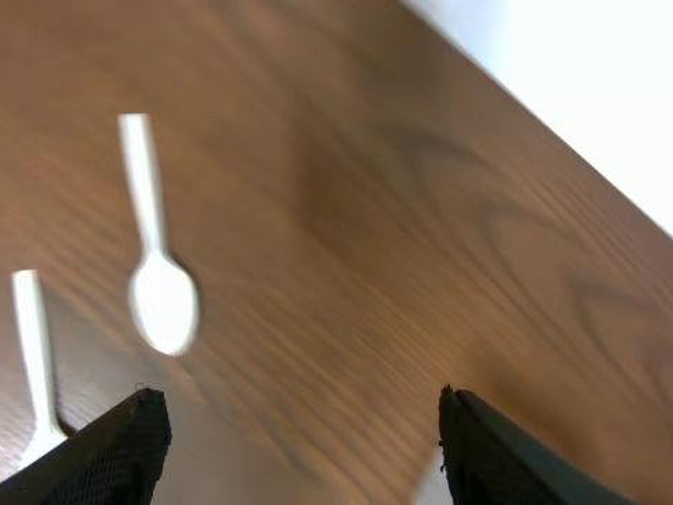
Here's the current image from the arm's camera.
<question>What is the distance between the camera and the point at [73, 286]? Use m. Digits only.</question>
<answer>0.292</answer>
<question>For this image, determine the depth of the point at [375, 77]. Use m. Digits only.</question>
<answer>0.374</answer>
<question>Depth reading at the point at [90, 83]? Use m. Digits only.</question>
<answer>0.307</answer>
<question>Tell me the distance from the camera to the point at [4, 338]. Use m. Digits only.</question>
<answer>0.277</answer>
